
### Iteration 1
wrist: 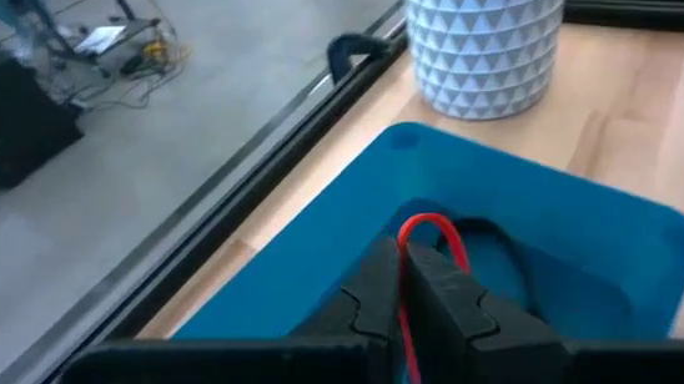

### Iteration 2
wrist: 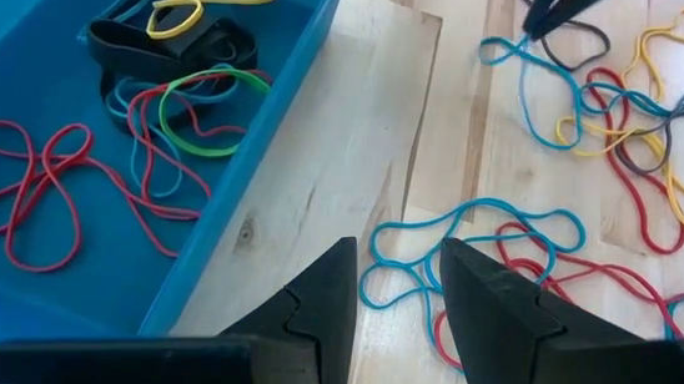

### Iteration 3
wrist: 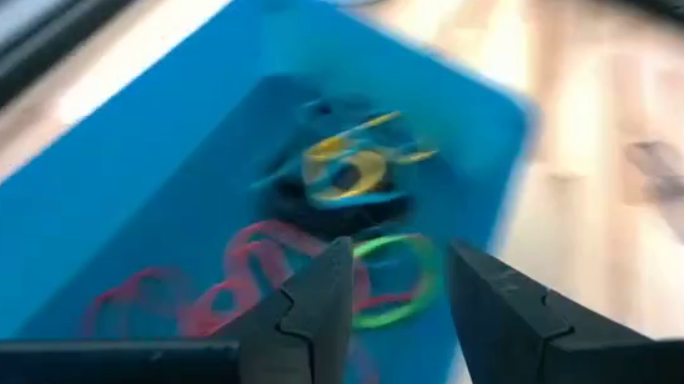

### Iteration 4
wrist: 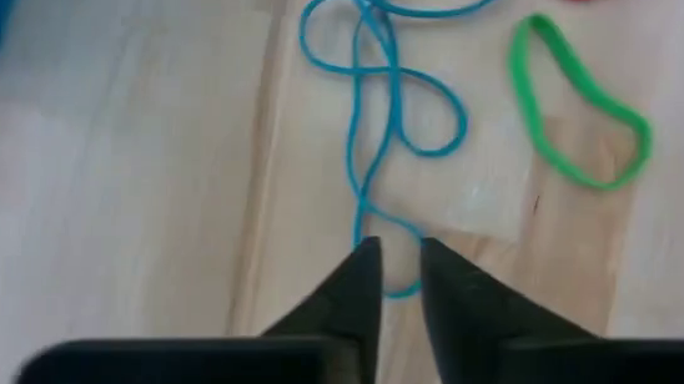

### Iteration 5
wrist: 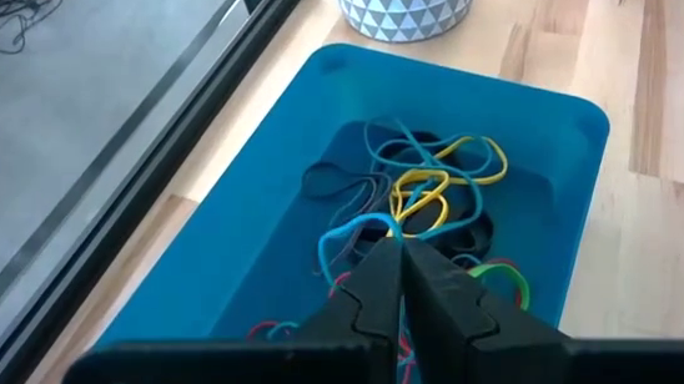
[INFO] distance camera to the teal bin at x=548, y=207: 0.25 metres
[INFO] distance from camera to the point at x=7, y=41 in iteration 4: 0.14 metres
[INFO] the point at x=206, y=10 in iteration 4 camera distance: 0.14 metres
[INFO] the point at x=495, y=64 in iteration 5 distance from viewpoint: 0.33 metres
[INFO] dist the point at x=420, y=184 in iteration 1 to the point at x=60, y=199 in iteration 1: 2.20 metres
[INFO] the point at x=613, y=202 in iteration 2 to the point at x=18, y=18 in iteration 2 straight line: 0.39 metres
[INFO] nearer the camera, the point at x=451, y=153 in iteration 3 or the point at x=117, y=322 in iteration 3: the point at x=117, y=322 in iteration 3
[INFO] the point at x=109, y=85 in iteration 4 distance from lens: 0.14 metres
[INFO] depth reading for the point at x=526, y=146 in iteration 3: 0.21 metres
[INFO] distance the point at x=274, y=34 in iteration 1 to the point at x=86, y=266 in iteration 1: 1.80 metres
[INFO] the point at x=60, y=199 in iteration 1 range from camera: 2.00 metres
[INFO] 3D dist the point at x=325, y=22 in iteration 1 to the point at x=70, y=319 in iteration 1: 2.15 metres
